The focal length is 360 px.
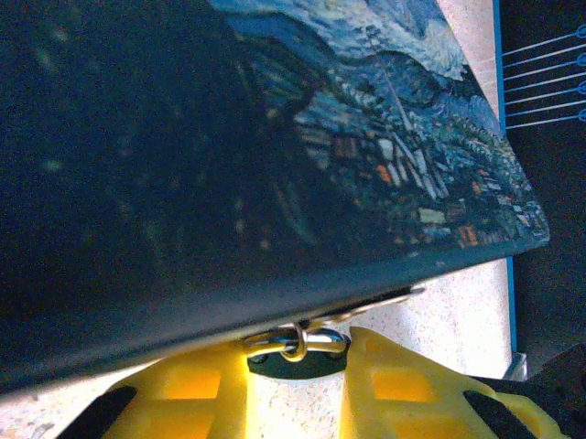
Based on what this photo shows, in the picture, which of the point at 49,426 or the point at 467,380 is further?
the point at 49,426

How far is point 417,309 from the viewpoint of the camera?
1.004ft

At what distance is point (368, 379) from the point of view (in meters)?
0.07

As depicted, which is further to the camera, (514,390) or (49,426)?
(514,390)

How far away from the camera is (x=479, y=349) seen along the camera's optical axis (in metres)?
0.42

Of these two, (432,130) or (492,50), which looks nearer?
(432,130)

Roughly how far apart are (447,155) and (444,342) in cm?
32.0

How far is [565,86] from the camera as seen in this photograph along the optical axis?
1.635 feet

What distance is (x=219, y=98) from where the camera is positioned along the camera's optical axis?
53mm

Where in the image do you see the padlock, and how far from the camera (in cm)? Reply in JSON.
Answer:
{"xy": [295, 364], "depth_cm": 8.2}

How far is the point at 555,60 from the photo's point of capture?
1.649 feet

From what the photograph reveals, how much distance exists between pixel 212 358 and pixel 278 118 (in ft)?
0.16

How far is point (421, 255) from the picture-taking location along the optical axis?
66 mm

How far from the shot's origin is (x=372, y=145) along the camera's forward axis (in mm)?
68

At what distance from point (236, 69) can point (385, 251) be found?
3.9 cm

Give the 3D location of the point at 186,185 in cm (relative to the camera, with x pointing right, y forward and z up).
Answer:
(-1.4, 4.7, 0.5)

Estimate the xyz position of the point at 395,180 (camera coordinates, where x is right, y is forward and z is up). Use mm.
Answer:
(20, 68, 7)
